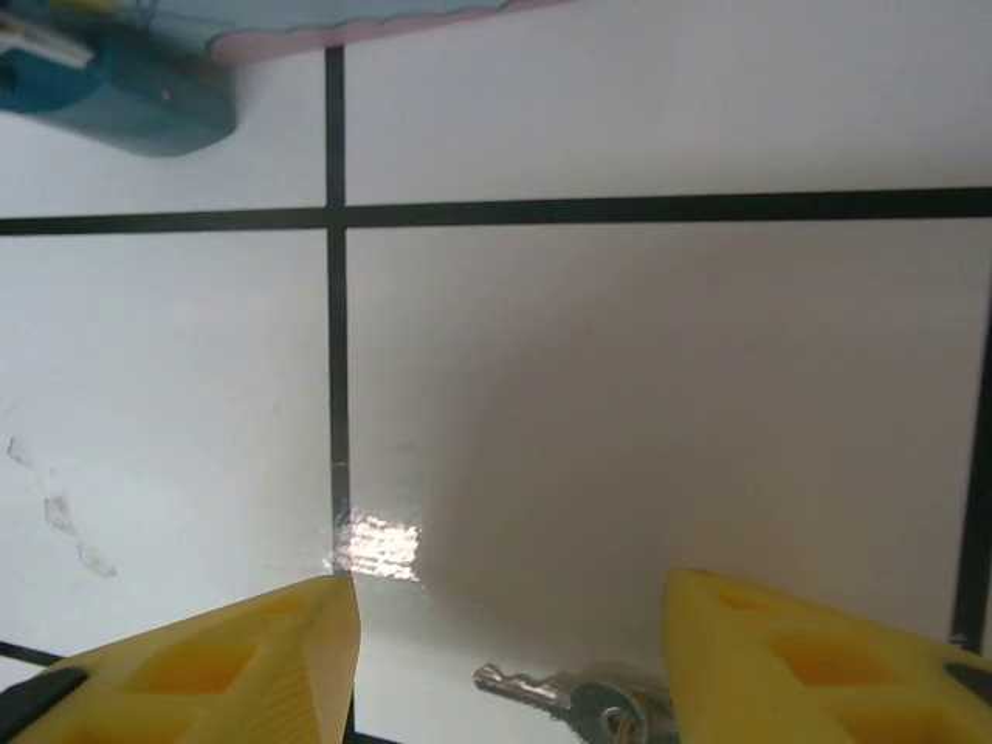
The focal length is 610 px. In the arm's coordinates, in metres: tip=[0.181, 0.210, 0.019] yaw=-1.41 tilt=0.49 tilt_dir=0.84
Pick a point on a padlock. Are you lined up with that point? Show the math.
Padlock: at (126, 96)
Spot straight below the gripper: (529, 574)
Gap right in the image ≈ -0.056 m
Gap up in the image ≈ 0.078 m
Image right, in the arm's axes = (cos(yaw), sin(yaw)) = (cos(-1.41), sin(-1.41)) = (0.160, -0.987)
Image up, in the arm's axes = (-sin(yaw), cos(yaw)) = (0.987, 0.160)
Move = gap right × image right + gap up × image up = -0.056 × (0.160, -0.987) + 0.078 × (0.987, 0.160) = (0.068, 0.068) m
Goal = tip + move = (0.181, 0.210) + (0.068, 0.068) = (0.249, 0.278) m
Distance to move = √(0.068² + 0.068²) = 0.096 m
Lined up (within 0.02 m)? 0.096 ≥ 0.02, so no
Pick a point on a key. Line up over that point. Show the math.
Key: at (577, 699)
Spot straight below the gripper: (529, 574)
Gap right in the image ≈ 0.008 m
Gap up in the image ≈ -0.022 m
Image right, in the arm's axes = (cos(yaw), sin(yaw)) = (cos(-1.41), sin(-1.41)) = (0.160, -0.987)
Image up, in the arm's axes = (-sin(yaw), cos(yaw)) = (0.987, 0.160)
Move = gap right × image right + gap up × image up = 0.008 × (0.160, -0.987) + (-0.022) × (0.987, 0.160) = (-0.020, -0.011) m
Goal = tip + move = (0.181, 0.210) + (-0.020, -0.011) = (0.161, 0.199) m
Distance to move = √((-0.020)² + (-0.011)²) = 0.023 m
Already lined up (within 0.02 m)? 0.023 ≥ 0.02, so no
